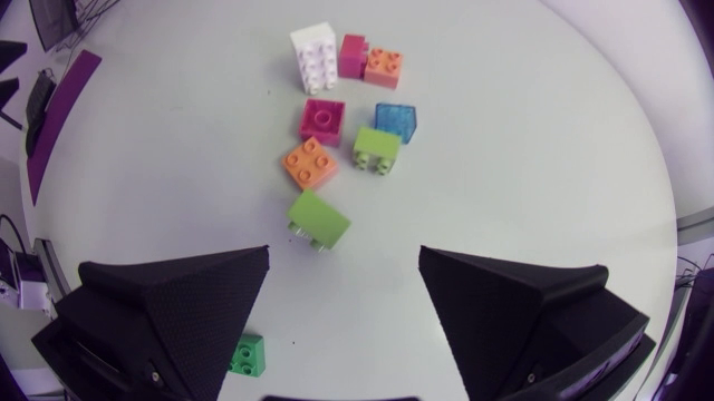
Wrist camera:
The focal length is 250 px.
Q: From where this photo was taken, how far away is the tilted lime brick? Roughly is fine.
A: Roughly 5 in
